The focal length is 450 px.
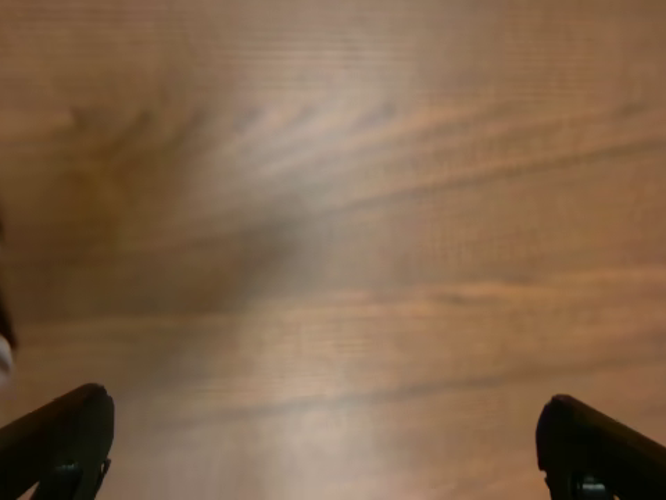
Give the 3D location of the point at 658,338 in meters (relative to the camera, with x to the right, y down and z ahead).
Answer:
(0.265, 0.072, 0.366)

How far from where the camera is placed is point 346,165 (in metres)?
0.283

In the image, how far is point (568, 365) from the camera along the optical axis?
35.2 centimetres

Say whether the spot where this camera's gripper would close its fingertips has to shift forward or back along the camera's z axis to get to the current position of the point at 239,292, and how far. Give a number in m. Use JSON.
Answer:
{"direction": "forward", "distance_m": 0.188}

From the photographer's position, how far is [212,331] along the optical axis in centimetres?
28.4

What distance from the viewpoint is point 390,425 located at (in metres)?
0.327

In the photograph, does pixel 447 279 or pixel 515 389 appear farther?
pixel 515 389

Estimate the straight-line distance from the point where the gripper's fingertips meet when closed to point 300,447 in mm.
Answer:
244

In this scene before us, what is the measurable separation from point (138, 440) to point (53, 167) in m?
0.176

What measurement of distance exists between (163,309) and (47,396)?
0.286 ft

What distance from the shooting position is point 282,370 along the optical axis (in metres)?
0.300

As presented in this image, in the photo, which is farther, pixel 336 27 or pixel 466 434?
pixel 466 434

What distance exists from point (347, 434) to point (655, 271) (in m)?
0.270

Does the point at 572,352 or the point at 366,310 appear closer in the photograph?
the point at 366,310

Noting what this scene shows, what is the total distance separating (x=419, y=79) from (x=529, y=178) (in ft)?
0.342

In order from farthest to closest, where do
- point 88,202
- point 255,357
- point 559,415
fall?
point 255,357 > point 88,202 > point 559,415

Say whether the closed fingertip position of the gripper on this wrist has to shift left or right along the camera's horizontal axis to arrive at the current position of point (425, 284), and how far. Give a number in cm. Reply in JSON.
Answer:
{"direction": "right", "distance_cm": 6.5}

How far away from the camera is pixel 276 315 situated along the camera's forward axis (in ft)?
0.958

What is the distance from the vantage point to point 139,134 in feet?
0.832

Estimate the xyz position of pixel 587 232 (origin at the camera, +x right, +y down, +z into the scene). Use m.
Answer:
(0.187, -0.013, 0.332)

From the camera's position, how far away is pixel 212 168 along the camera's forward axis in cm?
26.6

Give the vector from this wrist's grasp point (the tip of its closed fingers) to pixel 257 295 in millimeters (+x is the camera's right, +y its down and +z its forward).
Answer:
(-46, -5, 191)

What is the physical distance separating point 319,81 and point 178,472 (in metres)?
0.269

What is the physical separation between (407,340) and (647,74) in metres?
0.254

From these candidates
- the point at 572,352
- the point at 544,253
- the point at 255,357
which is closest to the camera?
the point at 255,357

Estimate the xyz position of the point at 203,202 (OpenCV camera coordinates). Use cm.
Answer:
(-7.8, -2.9, 26.8)

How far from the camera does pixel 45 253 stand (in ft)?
0.835
